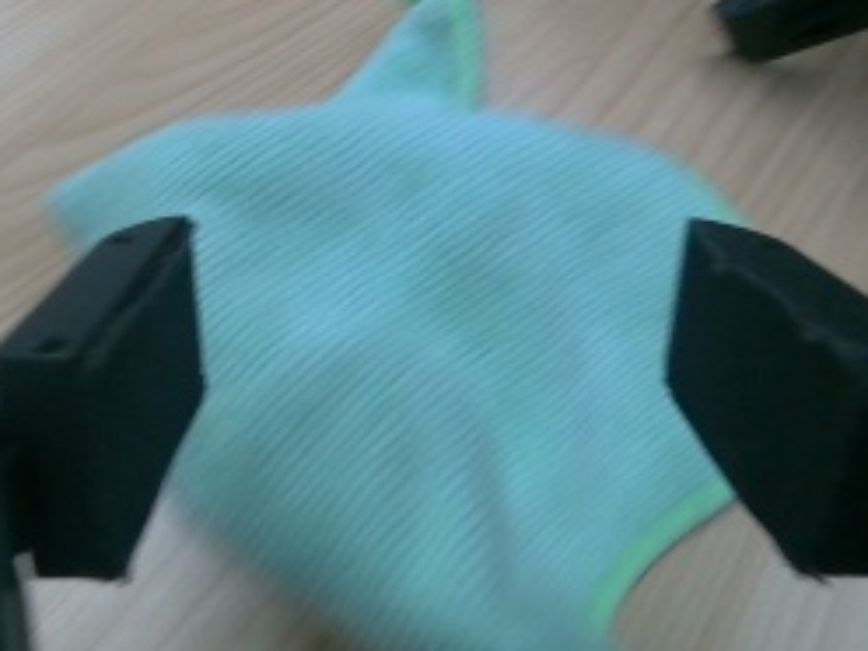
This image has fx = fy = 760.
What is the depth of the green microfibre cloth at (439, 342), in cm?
18.5
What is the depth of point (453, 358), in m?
0.184
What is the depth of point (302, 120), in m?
0.200
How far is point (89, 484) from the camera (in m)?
0.074
